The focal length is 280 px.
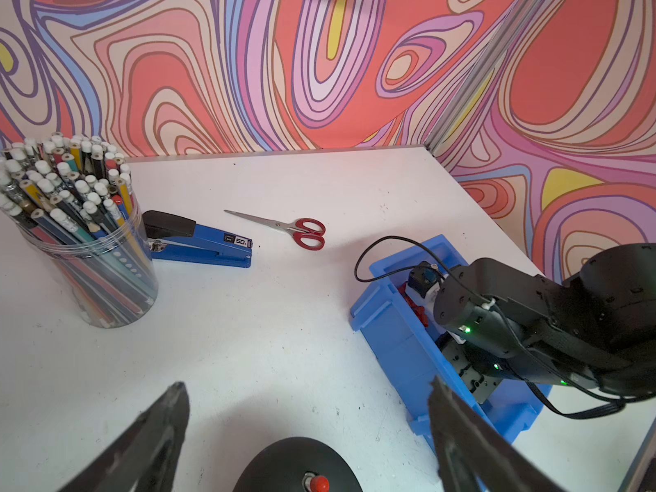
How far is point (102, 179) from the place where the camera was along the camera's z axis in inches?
7.77

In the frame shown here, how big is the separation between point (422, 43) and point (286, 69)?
1.081 feet

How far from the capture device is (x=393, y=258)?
0.37 meters

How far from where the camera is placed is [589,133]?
0.63 m

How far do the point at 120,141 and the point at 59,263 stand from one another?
0.32 meters

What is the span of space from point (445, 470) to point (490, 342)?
206 millimetres

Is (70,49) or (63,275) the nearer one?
(63,275)

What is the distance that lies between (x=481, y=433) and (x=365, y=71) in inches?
26.08

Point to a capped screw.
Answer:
[318, 484]

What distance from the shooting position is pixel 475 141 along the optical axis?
32.23 inches

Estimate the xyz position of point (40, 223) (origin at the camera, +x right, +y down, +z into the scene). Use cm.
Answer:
(-19.8, -1.5, 17.3)

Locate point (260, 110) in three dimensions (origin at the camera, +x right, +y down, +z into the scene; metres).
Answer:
(-0.137, -0.255, 0.539)

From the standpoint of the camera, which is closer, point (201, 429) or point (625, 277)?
point (625, 277)

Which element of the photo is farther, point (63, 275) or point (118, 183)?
point (63, 275)

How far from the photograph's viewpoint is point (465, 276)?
0.27 m

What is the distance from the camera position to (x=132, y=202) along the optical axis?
222mm

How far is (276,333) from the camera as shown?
1.216 feet

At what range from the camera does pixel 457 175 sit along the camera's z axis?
2.878 feet
